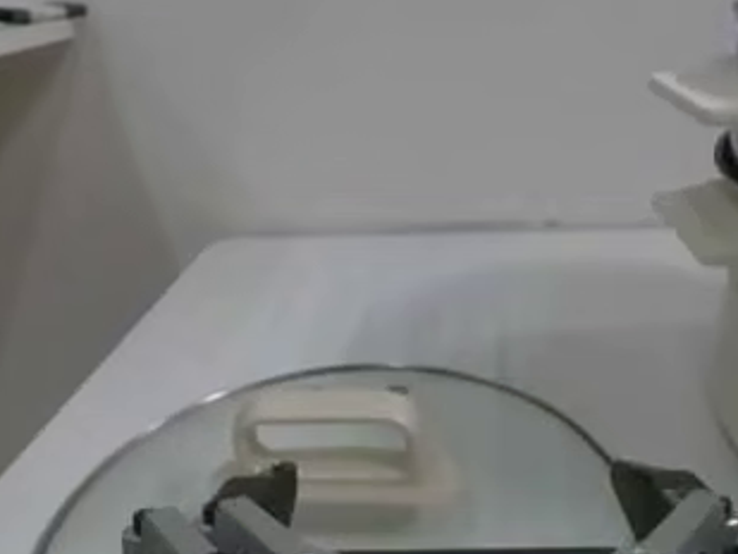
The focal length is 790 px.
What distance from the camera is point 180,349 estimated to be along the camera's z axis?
0.567 meters

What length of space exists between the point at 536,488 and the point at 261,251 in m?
0.403

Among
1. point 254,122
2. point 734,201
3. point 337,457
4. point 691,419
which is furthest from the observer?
point 254,122

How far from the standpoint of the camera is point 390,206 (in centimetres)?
73.5

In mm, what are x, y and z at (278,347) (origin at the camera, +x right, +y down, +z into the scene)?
(-63, 49, 553)

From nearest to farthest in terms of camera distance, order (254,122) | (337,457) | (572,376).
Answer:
1. (337,457)
2. (572,376)
3. (254,122)

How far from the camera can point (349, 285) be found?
0.640 m

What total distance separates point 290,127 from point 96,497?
1.304 feet

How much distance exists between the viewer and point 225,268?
695 mm

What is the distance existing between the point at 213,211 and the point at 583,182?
13.69 inches

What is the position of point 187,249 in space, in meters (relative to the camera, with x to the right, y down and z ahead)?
(-0.175, -0.026, 0.777)

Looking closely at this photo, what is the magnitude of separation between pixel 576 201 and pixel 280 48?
0.297 metres

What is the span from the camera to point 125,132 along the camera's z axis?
0.743m

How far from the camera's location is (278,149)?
2.393 feet

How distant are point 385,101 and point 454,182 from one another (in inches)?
3.77

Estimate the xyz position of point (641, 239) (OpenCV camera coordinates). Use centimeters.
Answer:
(23.9, -3.2, 67.5)

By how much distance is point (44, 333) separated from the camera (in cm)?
83.1

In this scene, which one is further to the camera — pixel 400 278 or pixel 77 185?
pixel 77 185

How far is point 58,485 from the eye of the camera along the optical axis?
438 millimetres

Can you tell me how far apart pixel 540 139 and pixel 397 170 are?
0.132m

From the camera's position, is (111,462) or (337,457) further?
(111,462)

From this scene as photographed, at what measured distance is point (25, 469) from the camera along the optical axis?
45.6 cm

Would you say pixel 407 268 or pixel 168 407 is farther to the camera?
pixel 407 268
